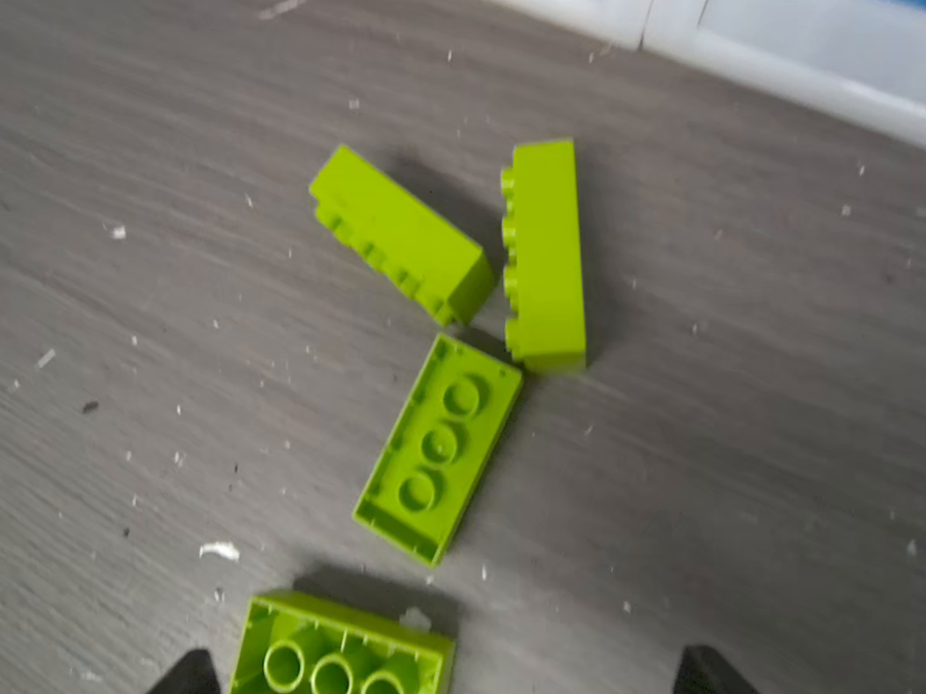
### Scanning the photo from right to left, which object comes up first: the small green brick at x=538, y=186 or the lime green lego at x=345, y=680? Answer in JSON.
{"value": "the small green brick"}

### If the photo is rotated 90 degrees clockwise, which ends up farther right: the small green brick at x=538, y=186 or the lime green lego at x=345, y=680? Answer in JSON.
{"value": "the small green brick"}

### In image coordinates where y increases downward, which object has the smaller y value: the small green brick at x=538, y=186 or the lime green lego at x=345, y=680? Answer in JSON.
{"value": "the small green brick"}

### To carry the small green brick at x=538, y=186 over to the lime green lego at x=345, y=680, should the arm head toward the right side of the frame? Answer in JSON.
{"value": "no"}

